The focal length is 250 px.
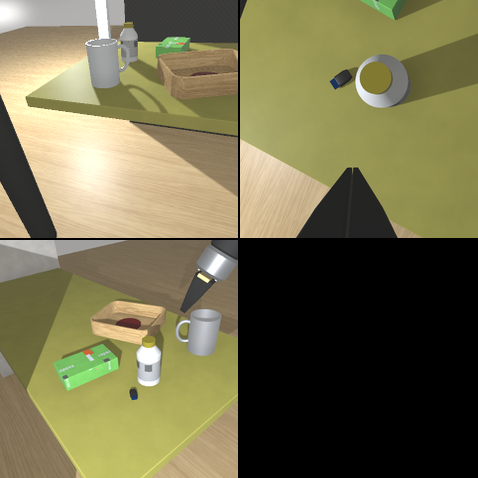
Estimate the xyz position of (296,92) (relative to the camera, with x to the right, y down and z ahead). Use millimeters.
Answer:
(-92, -39, 379)

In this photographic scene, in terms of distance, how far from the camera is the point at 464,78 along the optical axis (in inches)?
12.61

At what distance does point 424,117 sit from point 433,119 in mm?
12

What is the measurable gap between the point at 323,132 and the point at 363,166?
0.253 ft

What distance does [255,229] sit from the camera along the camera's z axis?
1.14 meters

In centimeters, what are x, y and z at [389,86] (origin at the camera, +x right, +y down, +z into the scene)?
(2.9, -3.1, 23.4)

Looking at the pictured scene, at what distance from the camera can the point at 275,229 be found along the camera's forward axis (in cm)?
112.0

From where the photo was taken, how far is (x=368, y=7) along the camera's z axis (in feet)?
1.13

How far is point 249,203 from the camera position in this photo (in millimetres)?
1144

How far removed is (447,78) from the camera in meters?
0.33

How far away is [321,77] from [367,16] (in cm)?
10.8

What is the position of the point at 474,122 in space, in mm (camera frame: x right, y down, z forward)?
(152, 4, 320)

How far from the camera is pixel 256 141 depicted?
1.313 ft

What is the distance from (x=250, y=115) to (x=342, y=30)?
192 millimetres

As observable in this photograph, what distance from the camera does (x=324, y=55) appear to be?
0.36 m

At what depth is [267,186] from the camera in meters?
1.12

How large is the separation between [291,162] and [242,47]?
0.626ft

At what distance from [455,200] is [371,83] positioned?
0.21 meters
